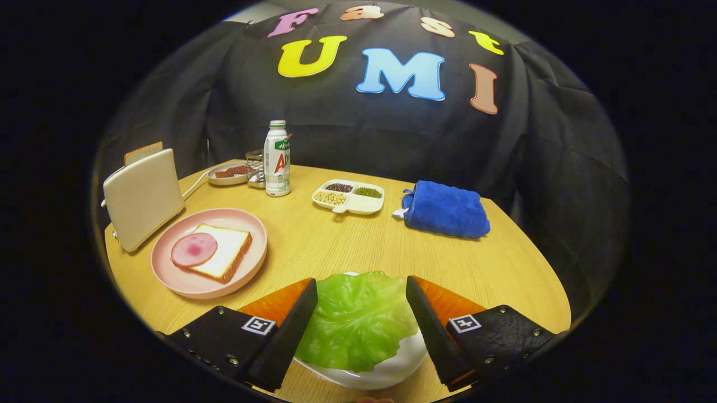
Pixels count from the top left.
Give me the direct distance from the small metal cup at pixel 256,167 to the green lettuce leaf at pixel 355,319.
0.479 m
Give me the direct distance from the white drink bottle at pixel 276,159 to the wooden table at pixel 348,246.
0.281 m
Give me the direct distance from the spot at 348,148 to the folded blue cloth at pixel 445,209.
0.479 m
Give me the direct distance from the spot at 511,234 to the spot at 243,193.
0.718 m
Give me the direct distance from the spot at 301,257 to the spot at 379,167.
0.532 m
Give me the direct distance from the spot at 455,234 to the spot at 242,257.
0.383 m
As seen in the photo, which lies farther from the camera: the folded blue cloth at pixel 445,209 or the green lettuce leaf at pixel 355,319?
The folded blue cloth
